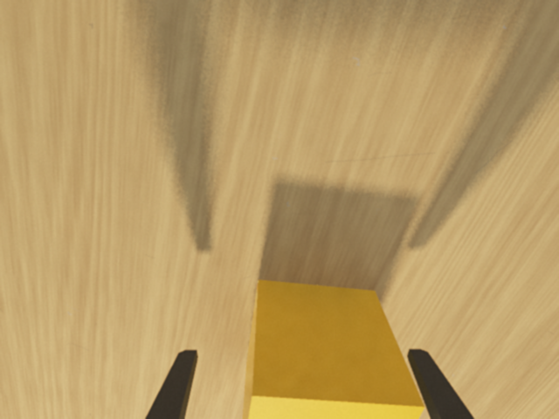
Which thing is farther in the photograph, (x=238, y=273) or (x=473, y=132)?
(x=238, y=273)

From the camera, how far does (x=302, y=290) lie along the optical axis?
0.417ft

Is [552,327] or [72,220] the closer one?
[72,220]

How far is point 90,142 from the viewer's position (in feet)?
0.338

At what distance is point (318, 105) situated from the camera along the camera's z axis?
3.92 inches

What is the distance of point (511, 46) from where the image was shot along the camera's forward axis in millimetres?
94

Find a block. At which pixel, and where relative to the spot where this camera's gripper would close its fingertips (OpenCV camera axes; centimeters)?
(325, 357), offset (0.6, -0.2, -0.8)

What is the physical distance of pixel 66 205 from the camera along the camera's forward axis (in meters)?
0.112

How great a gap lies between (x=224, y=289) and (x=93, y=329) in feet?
0.200

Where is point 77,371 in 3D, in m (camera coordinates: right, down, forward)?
(-0.094, 0.075, 0.150)

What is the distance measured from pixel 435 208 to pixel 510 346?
8.9cm

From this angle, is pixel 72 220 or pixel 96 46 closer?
pixel 96 46

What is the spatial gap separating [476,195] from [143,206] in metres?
0.117

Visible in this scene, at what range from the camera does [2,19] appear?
0.287 feet

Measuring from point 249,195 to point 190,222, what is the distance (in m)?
0.024

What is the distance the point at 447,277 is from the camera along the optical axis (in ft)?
0.430

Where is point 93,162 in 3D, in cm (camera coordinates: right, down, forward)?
(-6.1, -1.5, 10.6)

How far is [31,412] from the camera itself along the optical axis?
163 millimetres
